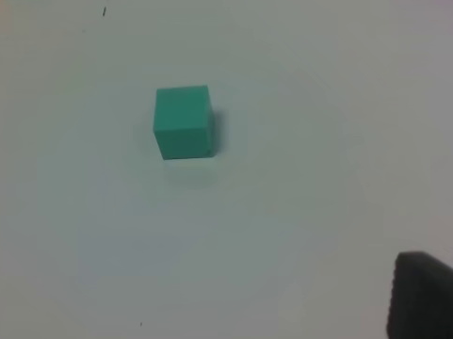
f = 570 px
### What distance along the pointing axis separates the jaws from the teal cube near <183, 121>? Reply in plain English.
In the pointing direction, the distance still to close between the jaws and the teal cube near <183, 121> is 28.4cm.

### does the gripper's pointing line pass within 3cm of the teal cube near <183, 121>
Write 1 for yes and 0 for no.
0

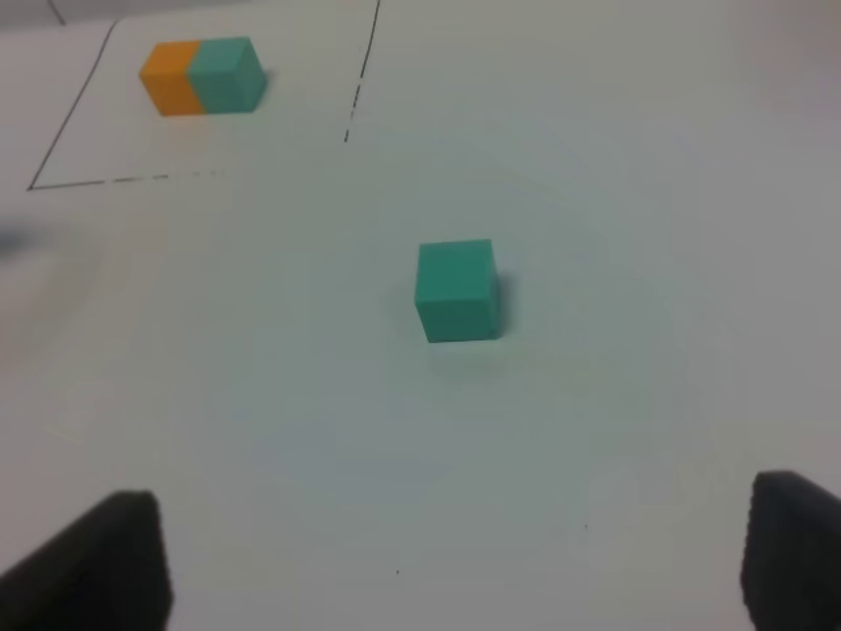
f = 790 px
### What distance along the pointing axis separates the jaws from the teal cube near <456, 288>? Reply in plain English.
In the pointing direction, the distance still to close between the jaws and the teal cube near <456, 288> is 28.4cm.

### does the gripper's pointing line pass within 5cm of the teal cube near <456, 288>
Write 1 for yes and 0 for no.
0

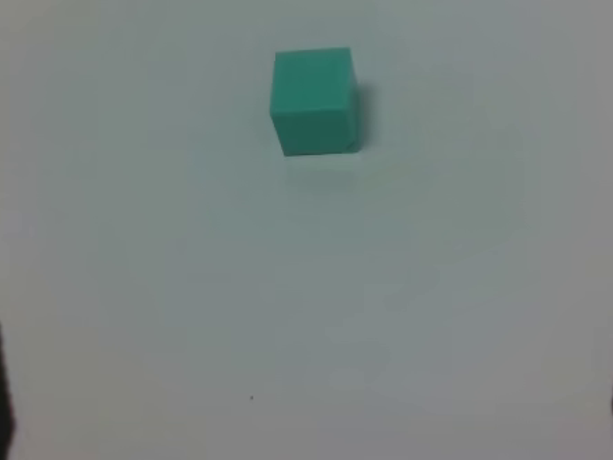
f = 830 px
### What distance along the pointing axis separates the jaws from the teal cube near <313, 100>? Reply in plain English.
In the pointing direction, the distance still to close between the jaws and the teal cube near <313, 100> is 28.3cm.

